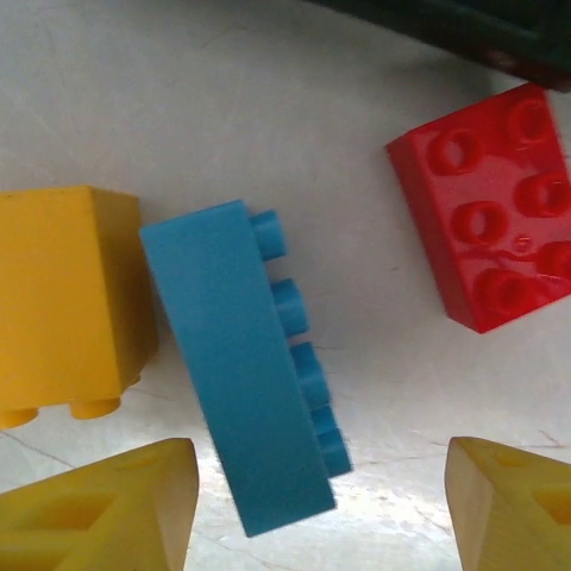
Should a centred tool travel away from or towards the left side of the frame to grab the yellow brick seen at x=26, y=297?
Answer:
towards
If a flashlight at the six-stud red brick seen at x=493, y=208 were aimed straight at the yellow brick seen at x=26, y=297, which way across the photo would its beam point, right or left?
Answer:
left
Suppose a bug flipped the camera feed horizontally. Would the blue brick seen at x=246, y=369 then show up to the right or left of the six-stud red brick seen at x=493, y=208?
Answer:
right
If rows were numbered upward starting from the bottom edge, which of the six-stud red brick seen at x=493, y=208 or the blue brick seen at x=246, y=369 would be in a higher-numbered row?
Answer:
the six-stud red brick
